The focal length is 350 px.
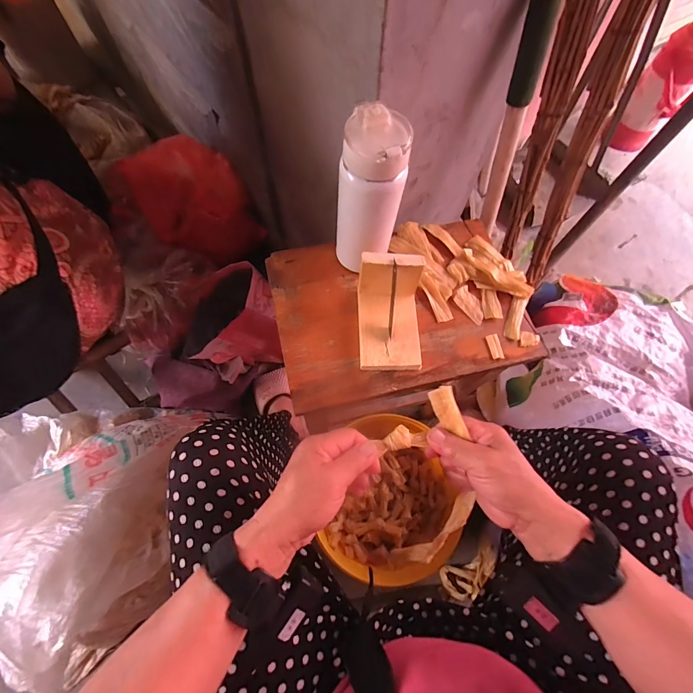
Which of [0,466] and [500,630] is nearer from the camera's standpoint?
[500,630]

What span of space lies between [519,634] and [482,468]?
0.20 metres

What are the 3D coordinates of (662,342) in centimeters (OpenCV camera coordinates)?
(62.3, -0.8, 68.2)

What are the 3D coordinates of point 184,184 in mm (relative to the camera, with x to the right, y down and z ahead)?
(-355, -354, 756)

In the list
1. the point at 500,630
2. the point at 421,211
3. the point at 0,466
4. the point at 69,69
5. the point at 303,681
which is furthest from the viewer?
the point at 69,69

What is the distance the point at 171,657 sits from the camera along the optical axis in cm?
23.2

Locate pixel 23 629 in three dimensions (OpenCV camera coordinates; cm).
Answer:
(-40.0, 35.0, 42.8)

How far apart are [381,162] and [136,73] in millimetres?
1190

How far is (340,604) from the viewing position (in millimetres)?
380

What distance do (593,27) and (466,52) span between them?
13.28 inches

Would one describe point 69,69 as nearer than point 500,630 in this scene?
No

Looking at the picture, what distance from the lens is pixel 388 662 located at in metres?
0.31

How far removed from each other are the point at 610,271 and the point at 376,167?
3.205 ft

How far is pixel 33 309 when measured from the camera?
18.12 inches

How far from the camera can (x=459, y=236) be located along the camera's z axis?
1.728 ft

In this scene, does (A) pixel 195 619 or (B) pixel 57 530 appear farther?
(B) pixel 57 530

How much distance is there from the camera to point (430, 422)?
81.6cm

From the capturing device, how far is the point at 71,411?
0.74m

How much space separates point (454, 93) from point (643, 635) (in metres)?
0.54

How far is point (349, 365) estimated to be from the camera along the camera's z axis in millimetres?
436

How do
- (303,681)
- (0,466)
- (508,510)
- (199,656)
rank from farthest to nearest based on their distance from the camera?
1. (0,466)
2. (303,681)
3. (508,510)
4. (199,656)

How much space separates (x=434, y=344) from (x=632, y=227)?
1019 millimetres

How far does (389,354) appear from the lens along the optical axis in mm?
431
